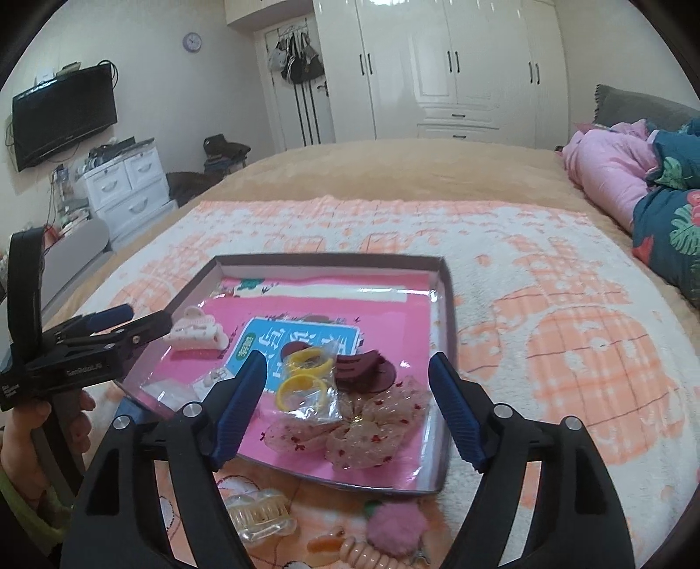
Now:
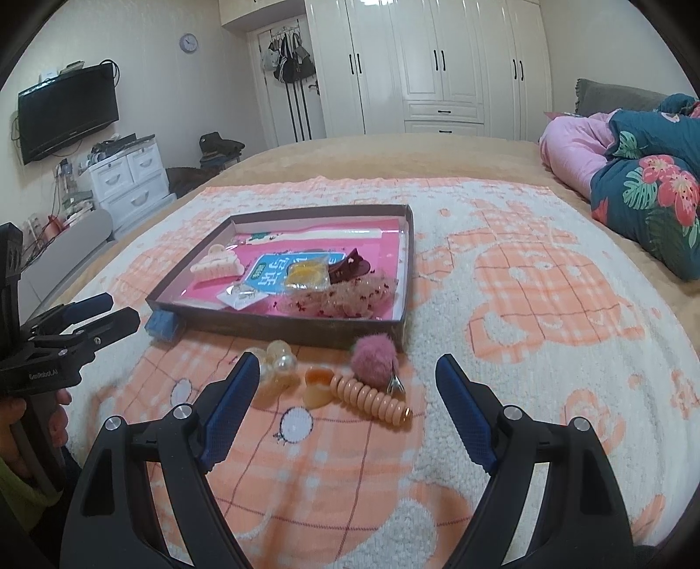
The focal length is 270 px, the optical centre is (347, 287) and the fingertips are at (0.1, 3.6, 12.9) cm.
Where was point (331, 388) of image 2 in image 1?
[340, 554]
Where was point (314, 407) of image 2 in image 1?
[319, 565]
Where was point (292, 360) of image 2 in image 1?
[289, 523]
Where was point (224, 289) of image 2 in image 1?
[202, 375]
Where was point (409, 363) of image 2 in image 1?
[440, 517]
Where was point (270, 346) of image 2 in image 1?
[259, 500]
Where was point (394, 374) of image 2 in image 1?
[420, 546]
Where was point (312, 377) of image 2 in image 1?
[315, 547]
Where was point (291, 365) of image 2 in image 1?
[289, 527]
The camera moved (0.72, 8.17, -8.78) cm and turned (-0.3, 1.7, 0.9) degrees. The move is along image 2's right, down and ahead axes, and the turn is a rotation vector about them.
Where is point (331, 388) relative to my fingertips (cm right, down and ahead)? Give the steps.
Same point in image 1: (340, 554)
Lens distortion: too large to triangulate
Estimated depth: about 18.5 cm
Right of the camera: about -1.2 cm
Down from the camera: about 7.2 cm
Offset = (right, down, depth) - fingertips = (-1.2, 7.2, 18.5) - (0.1, 3.6, 12.9) = (-1.3, 3.6, 5.6) cm
Between the fingers? no
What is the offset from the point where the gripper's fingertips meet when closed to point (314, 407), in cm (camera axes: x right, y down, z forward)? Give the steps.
Same point in image 1: (319, 565)
Lens distortion: too large to triangulate
Estimated depth: about 18.4 cm
Right of the camera: about -2.4 cm
Down from the camera: about 8.8 cm
Offset = (right, down, depth) - fingertips = (-2.4, 8.8, 18.4) - (0.1, 3.6, 12.9) = (-2.5, 5.2, 5.5) cm
Between the fingers? no
